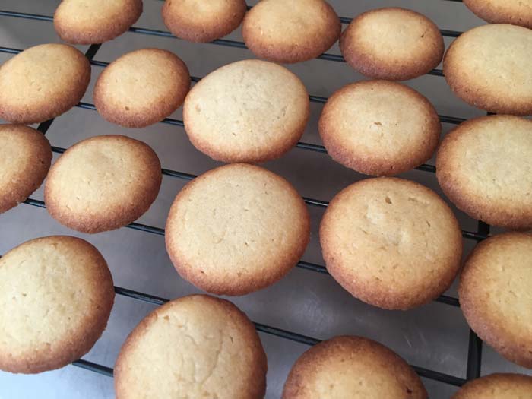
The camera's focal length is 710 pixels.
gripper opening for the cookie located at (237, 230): 5.4 cm
